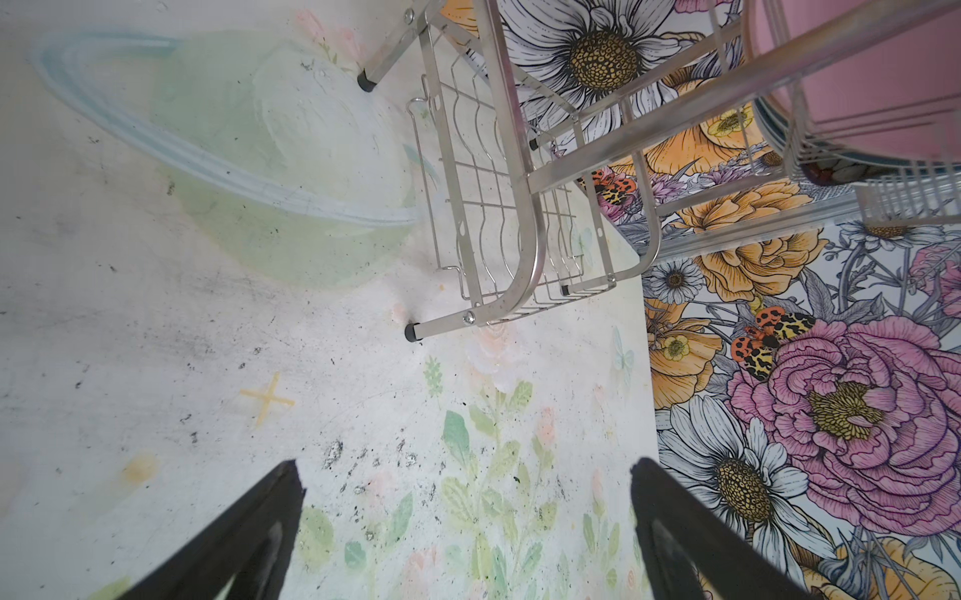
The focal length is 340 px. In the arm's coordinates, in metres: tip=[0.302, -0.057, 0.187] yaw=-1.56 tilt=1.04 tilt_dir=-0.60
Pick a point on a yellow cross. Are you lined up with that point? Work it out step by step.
Yellow cross: at (258, 394)
Spot straight below the gripper: (266, 442)
Gap right in the image ~ -0.010 m
Gap up in the image ~ 0.027 m
Image right, in the arm's axes = (cos(yaw), sin(yaw)) = (cos(-1.56), sin(-1.56)) = (0.011, -1.000)
Image up, in the arm's axes = (-sin(yaw), cos(yaw)) = (1.000, 0.011)
Move = gap right * image right + gap up * image up = -0.010 * (0.011, -1.000) + 0.027 * (1.000, 0.011) = (0.027, 0.010) m
New position = tip + move = (0.302, -0.057) + (0.027, 0.010) = (0.329, -0.047) m
Length of the move = sqrt(0.027**2 + 0.010**2) = 0.029 m
Lined up (within 0.02 m)? 0.029 >= 0.02, so no
